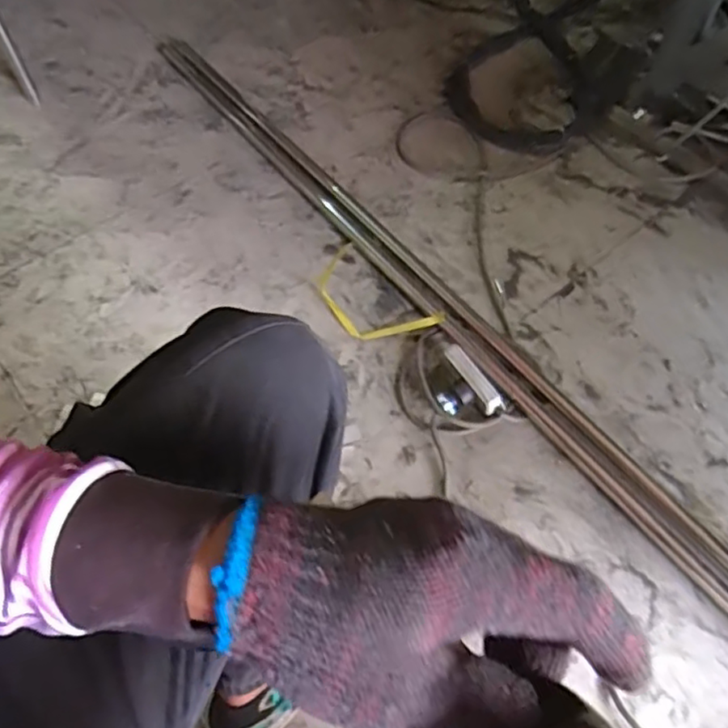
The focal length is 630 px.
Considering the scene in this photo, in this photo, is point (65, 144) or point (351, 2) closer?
point (65, 144)

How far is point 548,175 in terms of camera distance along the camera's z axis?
1.10 metres

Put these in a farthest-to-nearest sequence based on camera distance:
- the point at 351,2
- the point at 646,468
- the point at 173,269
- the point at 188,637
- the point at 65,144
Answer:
the point at 351,2 > the point at 65,144 > the point at 173,269 > the point at 646,468 > the point at 188,637

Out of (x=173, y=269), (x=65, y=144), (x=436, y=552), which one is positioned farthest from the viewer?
(x=65, y=144)

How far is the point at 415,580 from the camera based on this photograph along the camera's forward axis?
0.21m

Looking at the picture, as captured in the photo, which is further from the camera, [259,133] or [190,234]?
[259,133]

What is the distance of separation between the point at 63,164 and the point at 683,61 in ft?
3.59

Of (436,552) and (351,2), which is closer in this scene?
(436,552)

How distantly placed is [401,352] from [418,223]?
24.8 cm

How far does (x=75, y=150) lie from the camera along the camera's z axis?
1.12 m

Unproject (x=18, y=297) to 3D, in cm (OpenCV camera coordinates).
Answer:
(-53.3, -10.3, 96.6)

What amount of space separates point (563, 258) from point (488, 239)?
125 millimetres

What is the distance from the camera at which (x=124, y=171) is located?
1.10m

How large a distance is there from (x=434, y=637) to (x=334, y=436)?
0.20 meters

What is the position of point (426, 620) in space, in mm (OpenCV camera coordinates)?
(21, 88, 214)

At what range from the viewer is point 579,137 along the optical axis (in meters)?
1.14

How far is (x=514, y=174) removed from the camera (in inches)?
43.36

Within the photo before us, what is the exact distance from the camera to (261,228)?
3.428 feet

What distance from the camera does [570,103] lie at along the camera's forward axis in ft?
3.87

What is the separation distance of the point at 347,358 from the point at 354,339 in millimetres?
33

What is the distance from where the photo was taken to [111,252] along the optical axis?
1019 mm

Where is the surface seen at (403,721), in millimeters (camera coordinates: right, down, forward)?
(13, 121, 211)

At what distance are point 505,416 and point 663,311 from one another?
0.33 m
